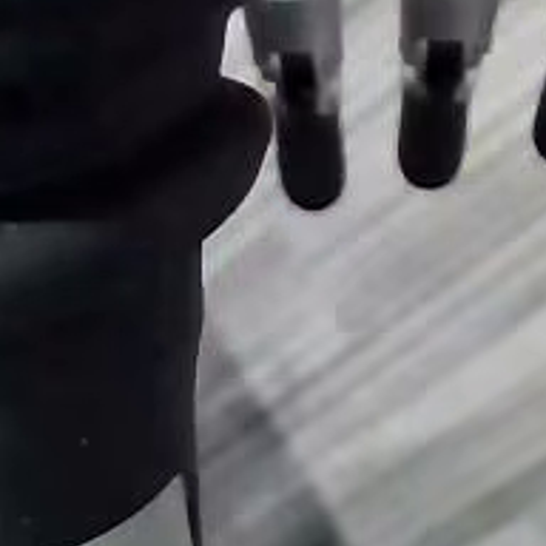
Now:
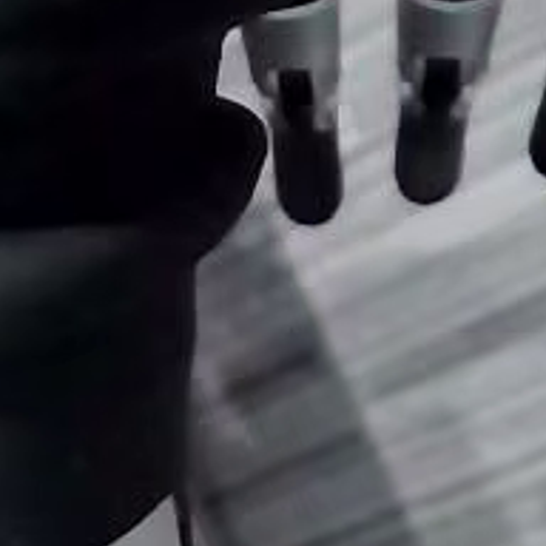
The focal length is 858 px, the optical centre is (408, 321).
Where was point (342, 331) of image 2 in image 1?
[354, 522]
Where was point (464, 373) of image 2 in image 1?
out of view
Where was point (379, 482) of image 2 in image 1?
out of view
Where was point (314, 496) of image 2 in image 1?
out of view
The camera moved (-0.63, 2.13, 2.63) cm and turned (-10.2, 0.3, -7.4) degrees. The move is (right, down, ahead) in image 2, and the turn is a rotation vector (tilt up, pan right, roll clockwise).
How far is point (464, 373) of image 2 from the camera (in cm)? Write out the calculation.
In image 1: out of view, so can't triangulate
Depth: about 62.5 cm
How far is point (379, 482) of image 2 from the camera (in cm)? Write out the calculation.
In image 1: out of view, so can't triangulate
Depth: about 66.1 cm
